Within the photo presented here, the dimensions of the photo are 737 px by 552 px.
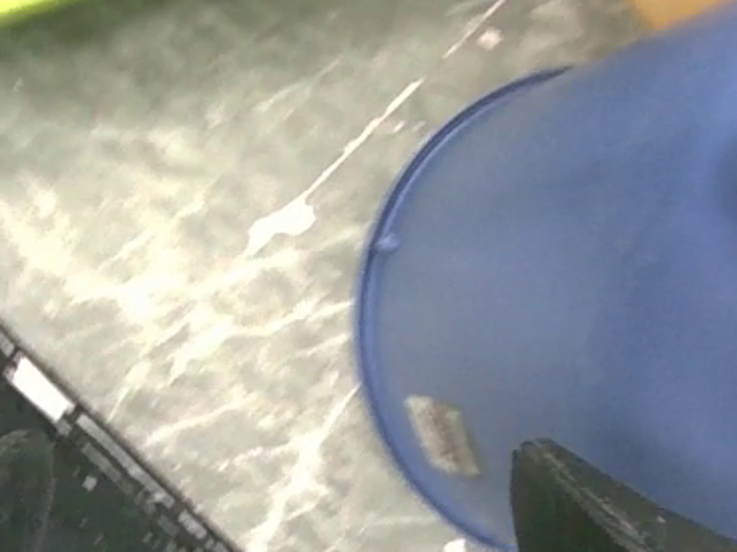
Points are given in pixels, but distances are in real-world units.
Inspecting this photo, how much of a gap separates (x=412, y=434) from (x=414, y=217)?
9.3 centimetres

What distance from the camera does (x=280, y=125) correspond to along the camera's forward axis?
407 mm

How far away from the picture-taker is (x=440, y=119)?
42.1cm

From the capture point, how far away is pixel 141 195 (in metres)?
0.395

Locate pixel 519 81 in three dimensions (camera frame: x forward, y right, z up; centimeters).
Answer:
(42.3, 6.9, 9.0)

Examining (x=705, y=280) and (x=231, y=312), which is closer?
(x=705, y=280)

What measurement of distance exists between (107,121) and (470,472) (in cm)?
22.3

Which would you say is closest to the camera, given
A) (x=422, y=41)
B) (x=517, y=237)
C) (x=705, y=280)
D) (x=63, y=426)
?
(x=705, y=280)

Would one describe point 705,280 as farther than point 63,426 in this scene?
No

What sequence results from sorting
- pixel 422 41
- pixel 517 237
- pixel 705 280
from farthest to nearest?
pixel 422 41, pixel 517 237, pixel 705 280

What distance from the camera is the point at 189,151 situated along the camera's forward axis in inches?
15.71

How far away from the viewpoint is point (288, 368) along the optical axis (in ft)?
1.328

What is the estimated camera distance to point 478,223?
0.955 feet

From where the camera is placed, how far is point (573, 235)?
0.743 ft

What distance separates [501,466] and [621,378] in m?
0.088

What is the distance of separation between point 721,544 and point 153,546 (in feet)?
1.115

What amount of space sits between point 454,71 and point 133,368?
8.04 inches

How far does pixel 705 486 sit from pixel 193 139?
285 mm

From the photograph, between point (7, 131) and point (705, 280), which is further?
point (7, 131)

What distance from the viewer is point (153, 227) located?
0.395 m

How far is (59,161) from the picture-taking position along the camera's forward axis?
0.389 meters

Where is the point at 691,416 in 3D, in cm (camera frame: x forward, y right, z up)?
(18.3, 6.6, -2.9)

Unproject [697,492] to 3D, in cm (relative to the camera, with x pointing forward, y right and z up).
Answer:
(18.3, 6.8, -4.6)
